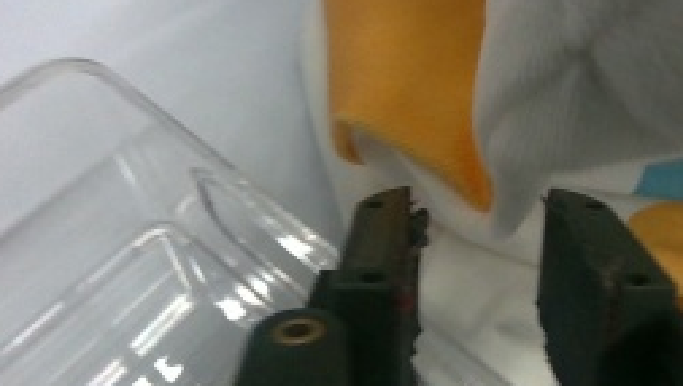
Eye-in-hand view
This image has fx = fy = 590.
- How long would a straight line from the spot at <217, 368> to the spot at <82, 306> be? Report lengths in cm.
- Looks like 4.8 centimeters.
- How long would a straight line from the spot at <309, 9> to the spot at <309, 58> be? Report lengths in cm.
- Looks like 4.0 centimeters.
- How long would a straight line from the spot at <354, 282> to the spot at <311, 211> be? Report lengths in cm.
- Looks like 13.3 centimeters.
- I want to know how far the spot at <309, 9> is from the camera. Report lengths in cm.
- I'd estimate 26.3 centimeters.
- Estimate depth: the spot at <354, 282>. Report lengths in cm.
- About 7.9 centimeters from the camera.
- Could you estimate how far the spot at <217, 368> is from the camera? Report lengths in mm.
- It's about 185 millimeters away.
